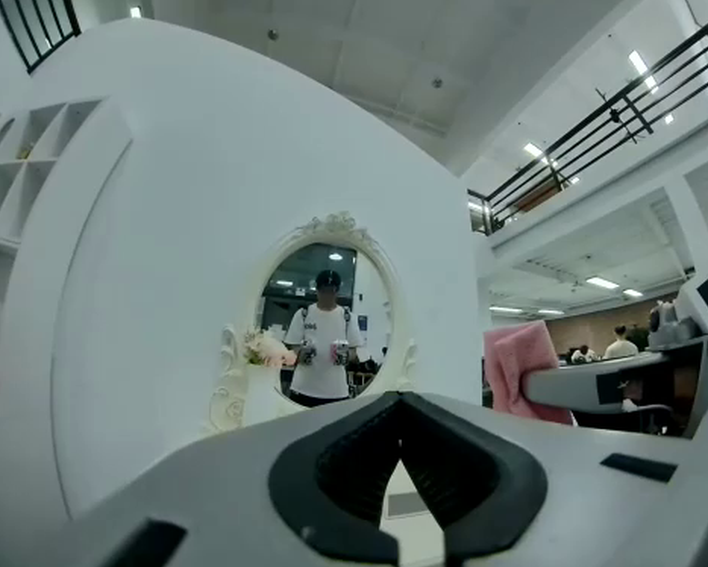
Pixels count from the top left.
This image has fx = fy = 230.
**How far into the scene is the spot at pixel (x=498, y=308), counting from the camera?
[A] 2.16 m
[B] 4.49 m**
[B] 4.49 m

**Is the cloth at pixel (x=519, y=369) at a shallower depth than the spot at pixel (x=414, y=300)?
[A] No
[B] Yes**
[B] Yes

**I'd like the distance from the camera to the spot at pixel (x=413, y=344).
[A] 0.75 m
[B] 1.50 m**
[A] 0.75 m

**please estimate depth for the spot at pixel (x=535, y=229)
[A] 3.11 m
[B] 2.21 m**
[B] 2.21 m

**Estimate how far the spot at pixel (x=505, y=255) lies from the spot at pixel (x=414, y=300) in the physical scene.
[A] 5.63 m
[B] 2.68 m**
[B] 2.68 m

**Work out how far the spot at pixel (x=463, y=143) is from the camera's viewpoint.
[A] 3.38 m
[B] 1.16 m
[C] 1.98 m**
[A] 3.38 m

